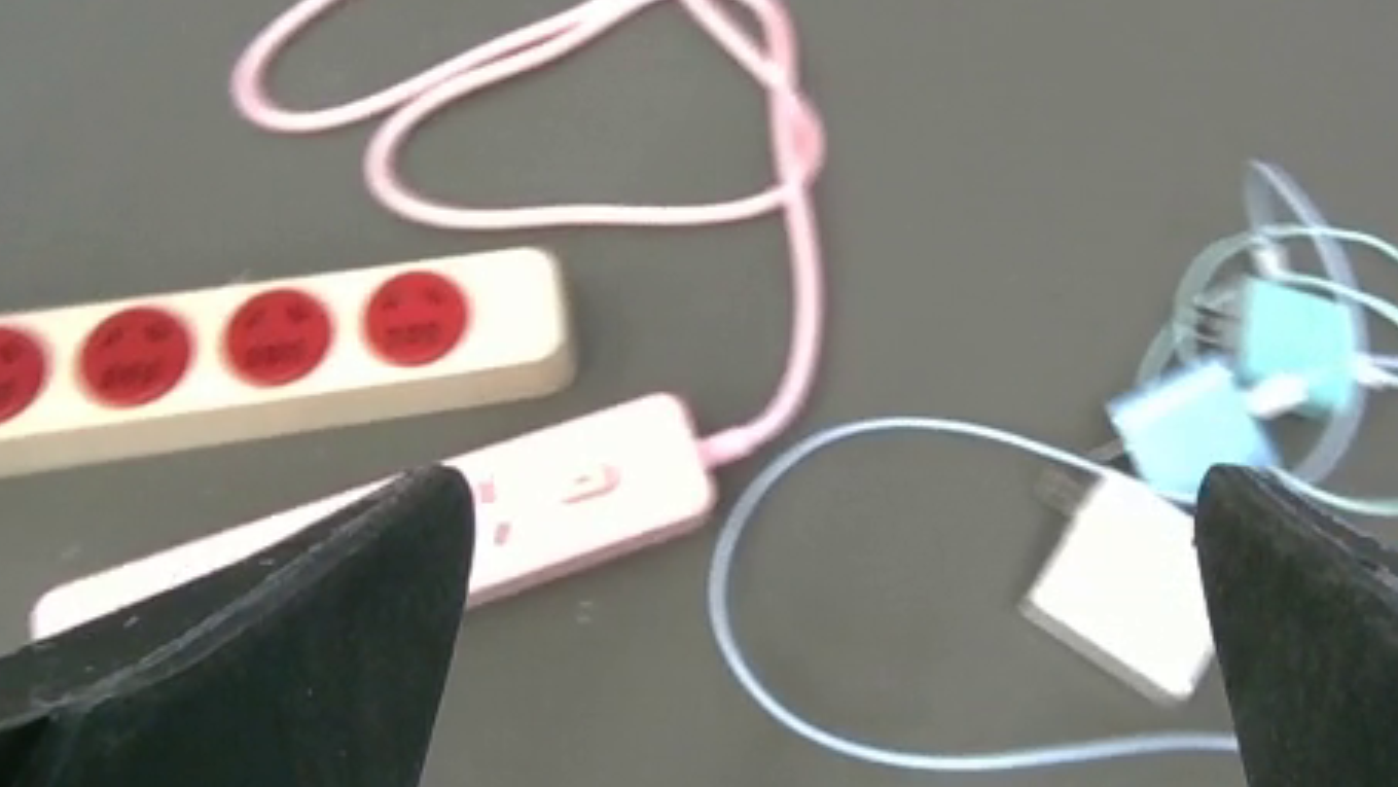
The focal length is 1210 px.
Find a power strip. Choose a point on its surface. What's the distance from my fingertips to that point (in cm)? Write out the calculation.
Where the fingertips would meet: pixel (833, 492), depth ≈ 14.9 cm
Power strip: pixel (100, 381), depth ≈ 39.1 cm
Ahead = object depth - fingertip depth = 39.1 - 14.9 = 24.2 cm
Right of the fingertips ≈ -24.6 cm
Down from the fingertips ≈ -0.3 cm
Total distance = √(ahead² + right² + down²) = √(24.2² + (-24.6)² + (-0.3)²) = 34.5 cm
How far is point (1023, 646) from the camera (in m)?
0.408
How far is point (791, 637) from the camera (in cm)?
40.2
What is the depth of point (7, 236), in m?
0.445
